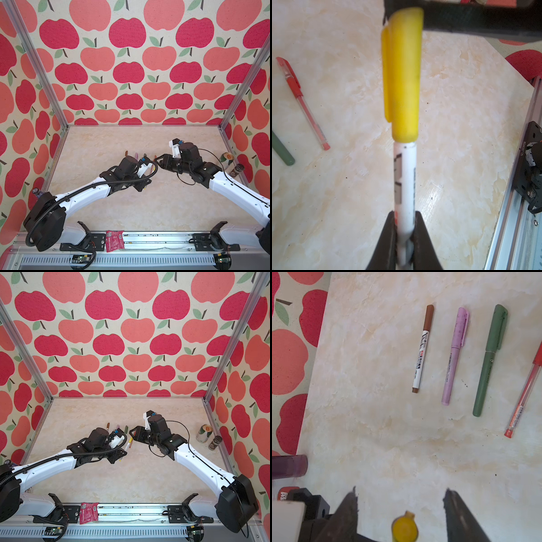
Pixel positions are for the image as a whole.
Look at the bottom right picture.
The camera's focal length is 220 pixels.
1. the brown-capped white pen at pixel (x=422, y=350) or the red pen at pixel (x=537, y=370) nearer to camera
The red pen
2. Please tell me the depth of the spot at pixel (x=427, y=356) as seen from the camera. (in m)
0.358 metres
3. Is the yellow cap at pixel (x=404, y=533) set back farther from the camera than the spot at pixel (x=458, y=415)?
Nope
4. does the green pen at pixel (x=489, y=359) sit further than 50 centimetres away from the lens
Nope
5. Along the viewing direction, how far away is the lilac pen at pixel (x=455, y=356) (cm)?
31.4 centimetres
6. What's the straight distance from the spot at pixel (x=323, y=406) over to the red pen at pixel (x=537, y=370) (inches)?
19.5 inches
